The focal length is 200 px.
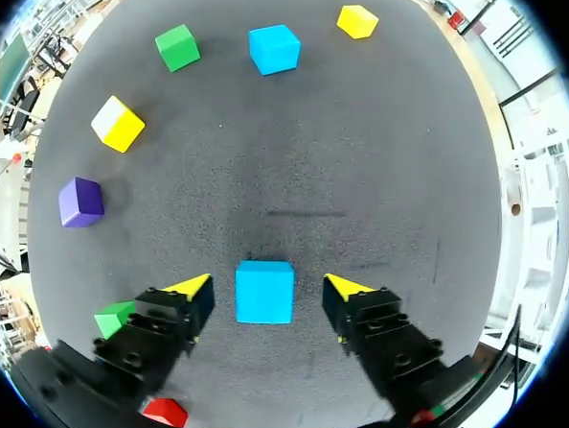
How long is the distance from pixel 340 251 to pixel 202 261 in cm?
9.2

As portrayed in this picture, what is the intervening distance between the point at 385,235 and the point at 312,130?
9.3 cm

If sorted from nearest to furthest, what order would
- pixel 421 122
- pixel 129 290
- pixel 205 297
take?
pixel 205 297, pixel 129 290, pixel 421 122

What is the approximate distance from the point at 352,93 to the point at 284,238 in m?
0.129

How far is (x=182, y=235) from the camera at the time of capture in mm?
124

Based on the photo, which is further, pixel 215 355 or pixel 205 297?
pixel 215 355

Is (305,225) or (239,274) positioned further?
(305,225)

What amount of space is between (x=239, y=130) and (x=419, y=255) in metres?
0.171

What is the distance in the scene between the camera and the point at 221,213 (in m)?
0.127

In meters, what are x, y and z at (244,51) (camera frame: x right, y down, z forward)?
(-0.034, -0.144, 0.135)

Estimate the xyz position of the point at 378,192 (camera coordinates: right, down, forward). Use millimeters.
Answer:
(70, -15, 137)

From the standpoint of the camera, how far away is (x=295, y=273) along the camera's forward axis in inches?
5.10

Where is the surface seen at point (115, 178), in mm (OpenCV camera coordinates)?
(-136, -27, 119)

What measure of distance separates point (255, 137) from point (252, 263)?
3.26 inches

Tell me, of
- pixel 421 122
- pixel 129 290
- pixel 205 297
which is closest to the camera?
pixel 205 297

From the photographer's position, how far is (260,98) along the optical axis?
13.3 cm

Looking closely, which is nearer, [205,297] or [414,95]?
[205,297]

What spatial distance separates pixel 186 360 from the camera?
0.118 m

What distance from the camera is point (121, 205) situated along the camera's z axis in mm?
119

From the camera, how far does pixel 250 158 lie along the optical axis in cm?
13.0

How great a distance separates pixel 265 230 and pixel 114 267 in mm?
129

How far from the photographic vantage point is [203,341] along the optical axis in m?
0.120

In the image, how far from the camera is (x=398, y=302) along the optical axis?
0.227ft
